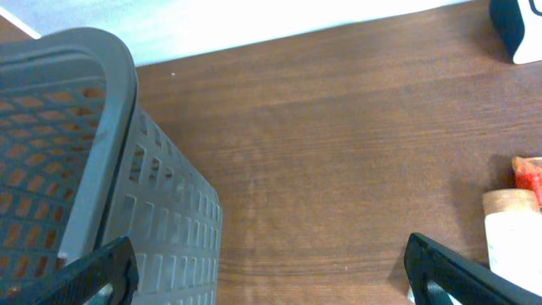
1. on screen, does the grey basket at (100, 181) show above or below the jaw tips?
above
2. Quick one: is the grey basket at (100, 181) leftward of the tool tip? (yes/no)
yes
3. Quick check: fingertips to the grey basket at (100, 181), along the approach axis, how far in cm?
4.9 centimetres
